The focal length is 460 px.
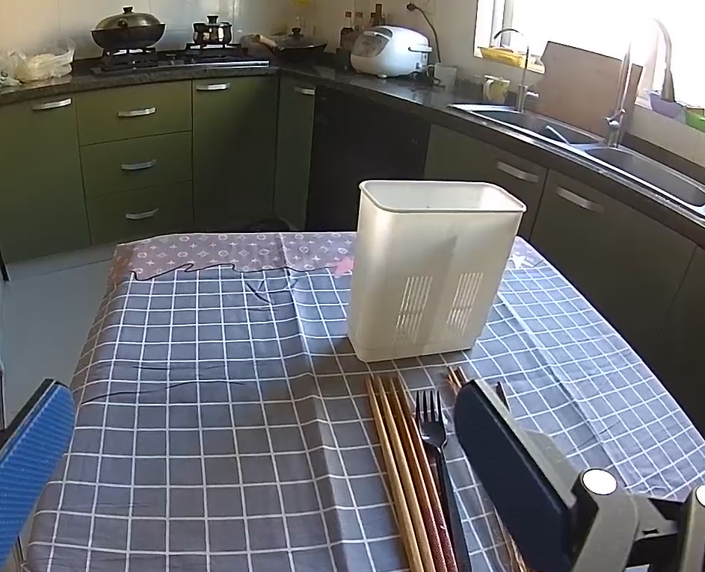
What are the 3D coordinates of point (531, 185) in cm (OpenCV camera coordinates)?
(44.0, -23.1, 103.4)

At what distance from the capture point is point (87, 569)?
0.21 metres

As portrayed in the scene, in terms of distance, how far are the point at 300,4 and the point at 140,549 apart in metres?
2.57

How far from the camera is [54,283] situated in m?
1.57

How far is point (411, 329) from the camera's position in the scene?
417 millimetres

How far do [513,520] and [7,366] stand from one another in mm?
1567

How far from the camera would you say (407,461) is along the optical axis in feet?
1.09

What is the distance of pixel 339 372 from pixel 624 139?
134.1 cm

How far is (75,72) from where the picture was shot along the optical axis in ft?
4.80

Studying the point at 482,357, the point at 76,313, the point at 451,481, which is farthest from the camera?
the point at 76,313

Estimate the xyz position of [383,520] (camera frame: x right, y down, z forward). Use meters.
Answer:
(0.028, 0.161, 0.290)

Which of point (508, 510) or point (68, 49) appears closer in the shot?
point (508, 510)

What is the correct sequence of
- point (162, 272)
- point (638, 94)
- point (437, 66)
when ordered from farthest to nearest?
point (437, 66) → point (638, 94) → point (162, 272)

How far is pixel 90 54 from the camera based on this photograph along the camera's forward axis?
166.8cm

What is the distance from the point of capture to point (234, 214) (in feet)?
6.69

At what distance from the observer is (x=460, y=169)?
120.3 cm

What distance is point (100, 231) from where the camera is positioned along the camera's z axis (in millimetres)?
1678

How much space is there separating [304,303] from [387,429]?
18.4cm

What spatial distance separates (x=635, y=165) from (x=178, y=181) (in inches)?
66.68

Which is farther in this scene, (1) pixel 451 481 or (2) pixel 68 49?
(2) pixel 68 49

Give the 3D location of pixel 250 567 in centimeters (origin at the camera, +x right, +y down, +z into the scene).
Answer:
(-5.5, 17.8, 24.5)

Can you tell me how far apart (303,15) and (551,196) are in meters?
1.89

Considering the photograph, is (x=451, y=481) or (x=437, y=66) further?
(x=437, y=66)
